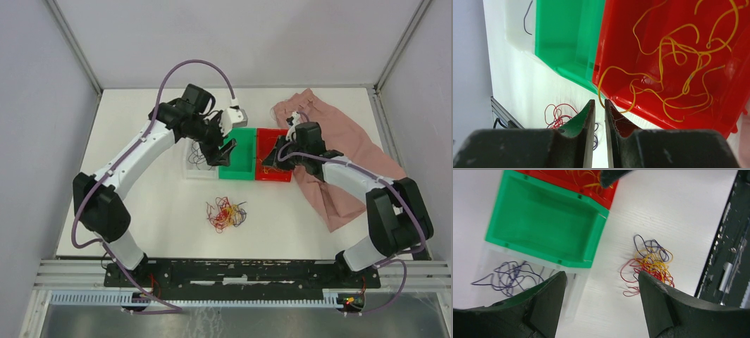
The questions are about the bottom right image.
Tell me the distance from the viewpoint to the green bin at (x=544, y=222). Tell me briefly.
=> 31.9 centimeters, roughly.
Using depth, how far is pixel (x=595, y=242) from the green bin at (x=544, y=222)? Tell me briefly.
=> approx 12.0 centimeters
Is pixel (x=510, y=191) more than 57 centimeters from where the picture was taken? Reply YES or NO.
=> NO
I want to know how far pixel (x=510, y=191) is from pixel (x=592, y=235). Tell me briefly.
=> Looks like 15.6 centimeters.
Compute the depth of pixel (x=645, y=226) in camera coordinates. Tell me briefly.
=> The depth is 33.7 centimeters.
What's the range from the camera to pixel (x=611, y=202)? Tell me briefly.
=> Its depth is about 29.3 centimeters.
